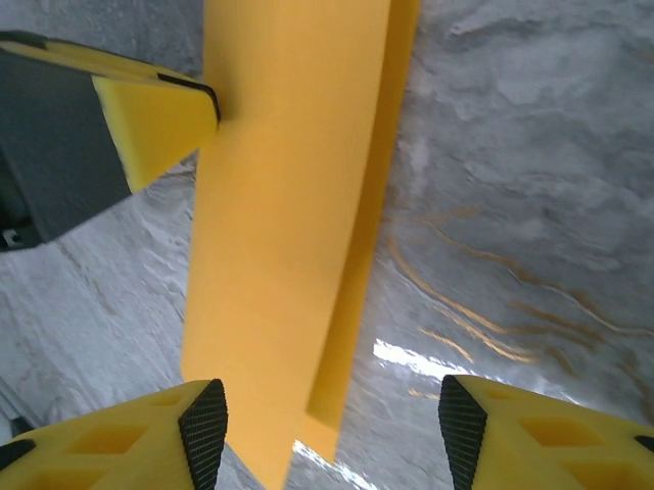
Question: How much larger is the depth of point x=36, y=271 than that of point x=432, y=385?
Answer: 225 millimeters

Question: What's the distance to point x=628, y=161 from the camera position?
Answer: 86 millimeters

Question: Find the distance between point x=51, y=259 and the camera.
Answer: 321 millimeters

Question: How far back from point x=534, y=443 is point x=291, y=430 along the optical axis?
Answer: 105 millimeters

